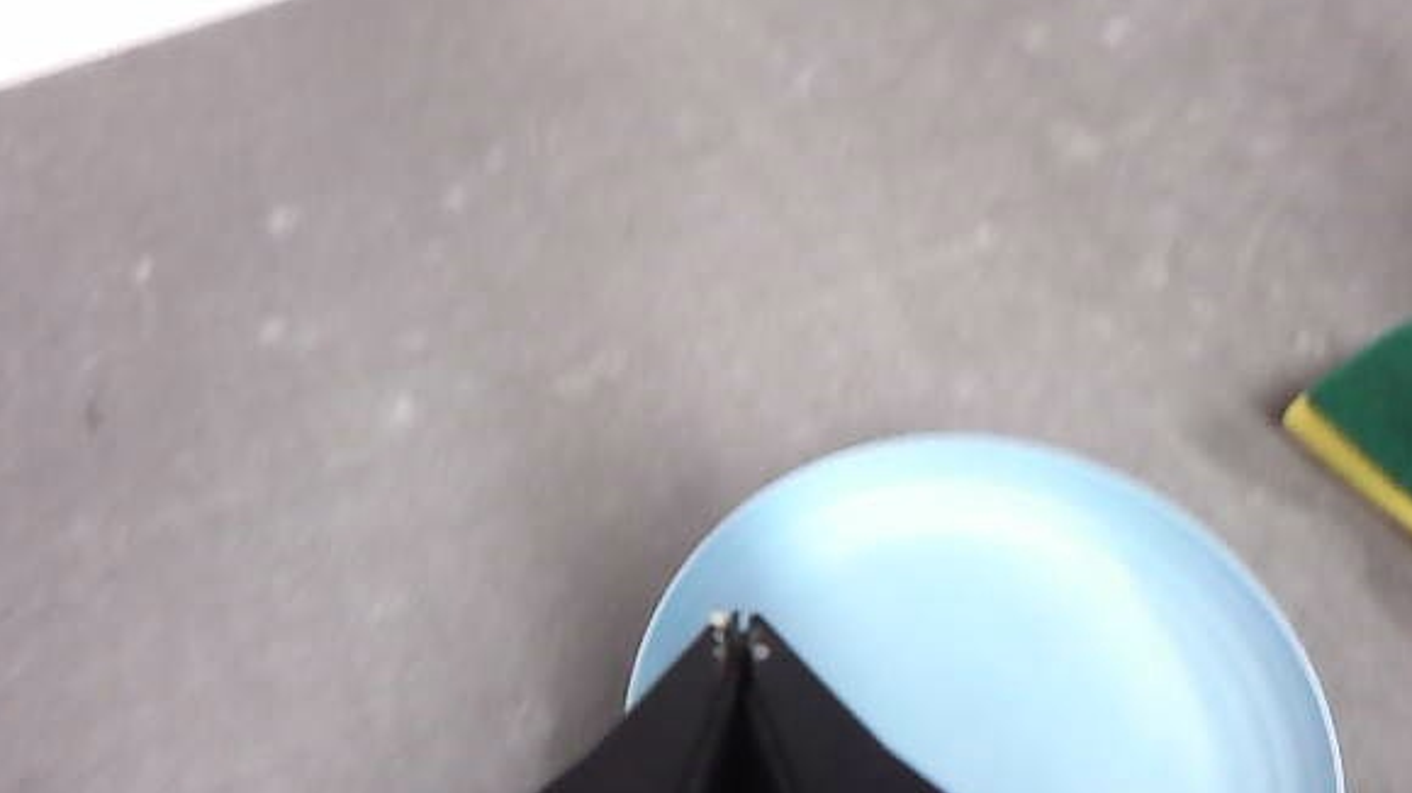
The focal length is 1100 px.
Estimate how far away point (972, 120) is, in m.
0.53
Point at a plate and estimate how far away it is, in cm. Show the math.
Location: (1065, 653)
Edge pixels: (718, 526), (1340, 767)
Span in the image = sqrt((1340 - 718)^2 + (767 - 526)^2) = 667 px
Actual span ≈ 19.4 cm
Distance from the camera = focal length * actual span / span in the image = 1100 * 19.4 / 667 = 32.0 cm
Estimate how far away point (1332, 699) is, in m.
0.34
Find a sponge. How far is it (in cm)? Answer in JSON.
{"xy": [1398, 422], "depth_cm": 36.8}
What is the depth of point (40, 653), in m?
0.39
